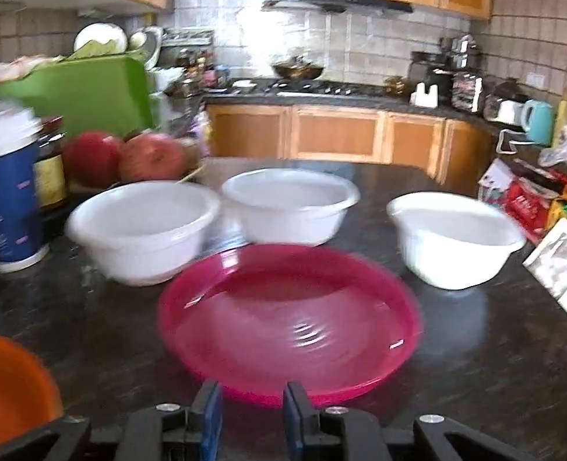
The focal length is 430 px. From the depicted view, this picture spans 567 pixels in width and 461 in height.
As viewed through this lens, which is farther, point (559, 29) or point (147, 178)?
point (559, 29)

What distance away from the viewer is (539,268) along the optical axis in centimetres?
146.2

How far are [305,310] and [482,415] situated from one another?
15.6 centimetres

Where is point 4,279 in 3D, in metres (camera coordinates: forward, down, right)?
(0.360, 0.040, -0.271)

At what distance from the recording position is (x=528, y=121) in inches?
79.84

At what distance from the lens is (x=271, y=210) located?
1.226 feet

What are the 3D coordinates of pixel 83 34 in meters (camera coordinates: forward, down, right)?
(1.690, -0.921, -0.885)

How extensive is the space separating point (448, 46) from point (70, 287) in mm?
3227

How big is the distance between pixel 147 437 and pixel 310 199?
0.408m

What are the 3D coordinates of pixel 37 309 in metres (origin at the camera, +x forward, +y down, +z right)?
(0.319, 0.062, -0.206)

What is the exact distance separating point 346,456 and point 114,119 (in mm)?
708

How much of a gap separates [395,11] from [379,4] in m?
0.274

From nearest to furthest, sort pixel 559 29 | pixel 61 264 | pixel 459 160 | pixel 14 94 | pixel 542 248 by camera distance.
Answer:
pixel 61 264, pixel 14 94, pixel 542 248, pixel 559 29, pixel 459 160

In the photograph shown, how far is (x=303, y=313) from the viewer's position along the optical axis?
33.1 cm

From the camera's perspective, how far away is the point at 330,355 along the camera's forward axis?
0.954ft

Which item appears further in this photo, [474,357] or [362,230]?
[362,230]

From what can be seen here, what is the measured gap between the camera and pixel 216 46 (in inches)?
114.39

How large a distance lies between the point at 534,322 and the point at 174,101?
225.4 cm

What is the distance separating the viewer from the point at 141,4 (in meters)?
1.947

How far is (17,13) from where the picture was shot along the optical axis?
124.5 centimetres

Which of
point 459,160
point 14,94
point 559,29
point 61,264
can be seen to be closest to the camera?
point 61,264

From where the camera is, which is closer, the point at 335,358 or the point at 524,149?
the point at 335,358

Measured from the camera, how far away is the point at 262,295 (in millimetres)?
350
